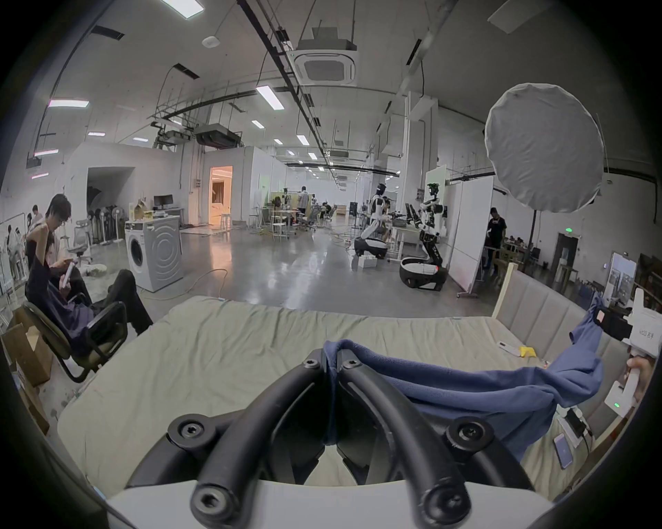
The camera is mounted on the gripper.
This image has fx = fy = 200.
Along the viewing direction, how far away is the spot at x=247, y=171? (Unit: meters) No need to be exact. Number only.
5.9
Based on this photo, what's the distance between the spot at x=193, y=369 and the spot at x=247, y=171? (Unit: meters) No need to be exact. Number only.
6.9
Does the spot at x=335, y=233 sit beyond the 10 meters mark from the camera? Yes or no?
No
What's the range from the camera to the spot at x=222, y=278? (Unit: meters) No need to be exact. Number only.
2.5
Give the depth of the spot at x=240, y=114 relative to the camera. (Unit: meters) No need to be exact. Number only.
5.1
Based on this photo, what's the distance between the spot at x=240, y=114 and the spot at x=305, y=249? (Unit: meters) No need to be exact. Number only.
5.7
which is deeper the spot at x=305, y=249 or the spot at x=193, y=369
spot at x=305, y=249
